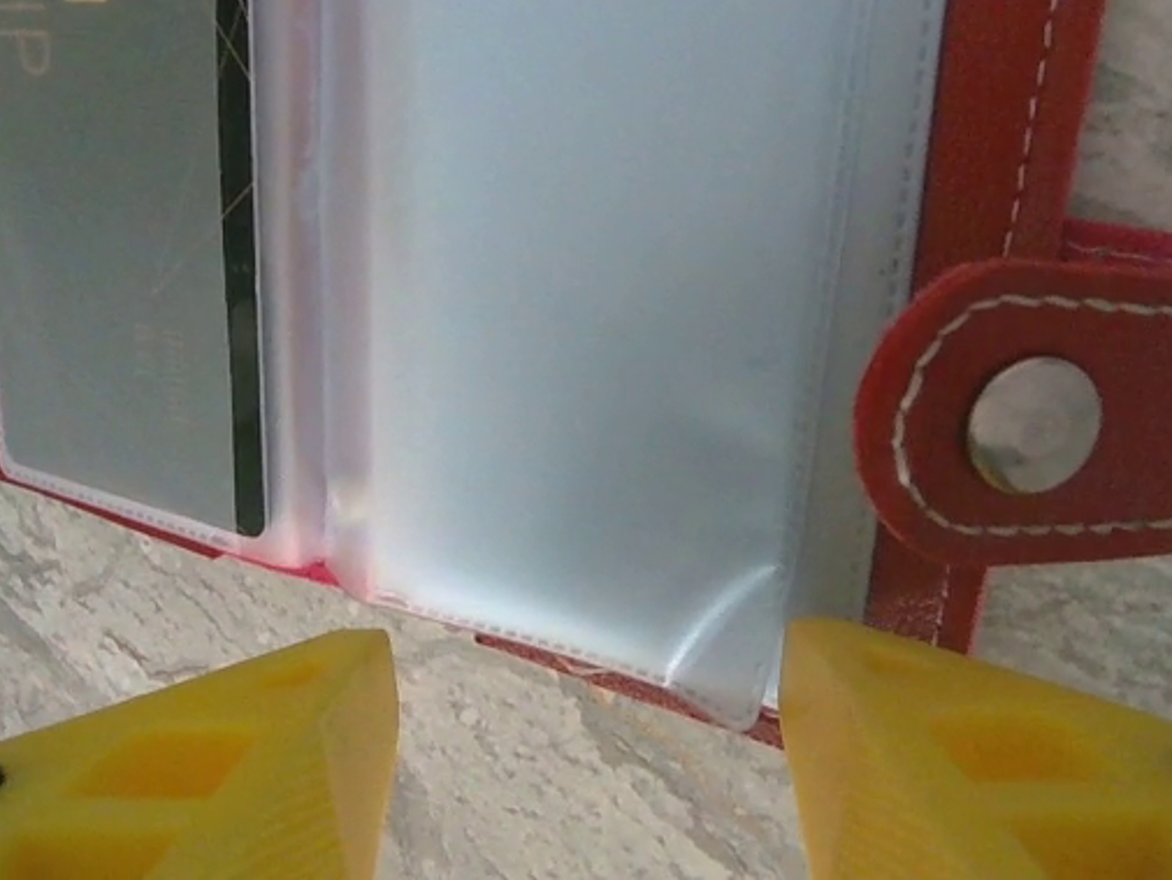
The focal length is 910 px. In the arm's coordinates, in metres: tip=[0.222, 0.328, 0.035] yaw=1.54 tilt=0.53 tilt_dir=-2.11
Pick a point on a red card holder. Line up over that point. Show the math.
Red card holder: at (1043, 298)
Spot straight below the gripper: (630, 619)
Offset right in the picture: about 0.039 m
Offset up in the picture: about 0.041 m
Picture right, in the arm's axes = (cos(yaw), sin(yaw)) = (cos(1.54), sin(1.54)) = (0.031, 1.000)
Picture up, in the arm's axes = (-sin(yaw), cos(yaw)) = (-1.000, 0.031)
Move = offset right * picture right + offset up * picture up = 0.039 * (0.031, 1.000) + 0.041 * (-1.000, 0.031) = (-0.040, 0.040) m
New position = tip + move = (0.222, 0.328) + (-0.040, 0.040) = (0.182, 0.368) m
Distance to move = sqrt((-0.040)^2 + 0.040^2) = 0.057 m
Lined up before the move (within 0.02 m)? 0.057 >= 0.02, so no
